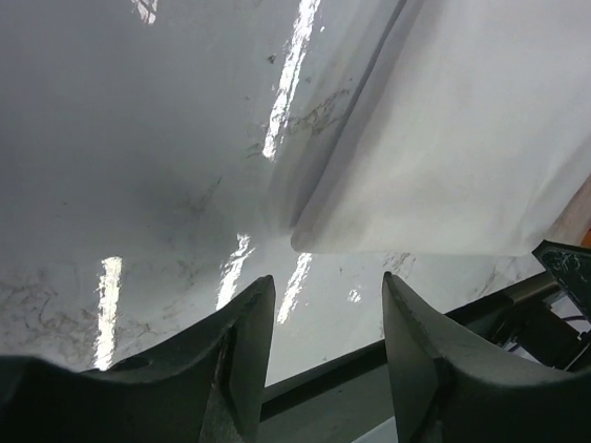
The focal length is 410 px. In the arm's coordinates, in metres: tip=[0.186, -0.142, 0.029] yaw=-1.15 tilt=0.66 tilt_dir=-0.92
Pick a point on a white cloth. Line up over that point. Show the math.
White cloth: pixel (519, 77)
Going straight down, the gripper lands at: (293, 250)
Error right in the picture ≈ 0.113 m
Error up in the picture ≈ 0.044 m
Picture right, in the arm's axes = (cos(yaw), sin(yaw)) = (cos(-1.15), sin(-1.15)) = (0.408, -0.913)
Picture up, in the arm's axes = (-sin(yaw), cos(yaw)) = (0.913, 0.408)
Move = error right * picture right + error up * picture up = 0.113 * (0.408, -0.913) + 0.044 * (0.913, 0.408) = (0.086, -0.085) m
Goal = tip + move = (0.186, -0.142) + (0.086, -0.085) = (0.272, -0.227) m
Length of the move = sqrt(0.086^2 + (-0.085)^2) = 0.121 m
Lined up before moving (within 0.02 m)? 0.121 >= 0.02, so no
